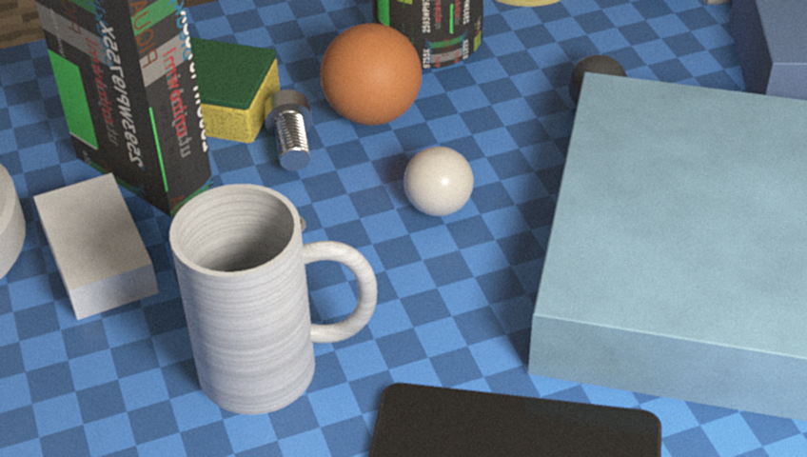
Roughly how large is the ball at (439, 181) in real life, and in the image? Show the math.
Real size: about 4.1 cm
Edges: (403, 181), (472, 181)
Size in the image = 472 - 403 = 69 px
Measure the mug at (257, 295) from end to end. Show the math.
Real size: about 9.8 cm
Edges: (184, 311), (373, 272)
Size in the image = sqrt((373 - 184)^2 + (311 - 272)^2) = 193 px
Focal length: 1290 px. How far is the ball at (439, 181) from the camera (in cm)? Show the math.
Depth = focal length * real size / size in the image = 1290 * 4.1 / 69 = 76.7 cm
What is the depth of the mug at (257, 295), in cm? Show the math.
Depth = focal length * real size / size in the image = 1290 * 9.8 / 193 = 65.5 cm
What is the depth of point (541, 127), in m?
0.86
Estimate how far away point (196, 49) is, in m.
0.87
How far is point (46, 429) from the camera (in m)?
0.69
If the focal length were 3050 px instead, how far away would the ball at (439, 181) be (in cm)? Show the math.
Depth = focal length * real size / size in the image = 3050 * 4.1 / 69 = 181.2 cm
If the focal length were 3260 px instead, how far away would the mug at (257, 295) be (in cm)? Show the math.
Depth = focal length * real size / size in the image = 3260 * 9.8 / 193 = 165.5 cm
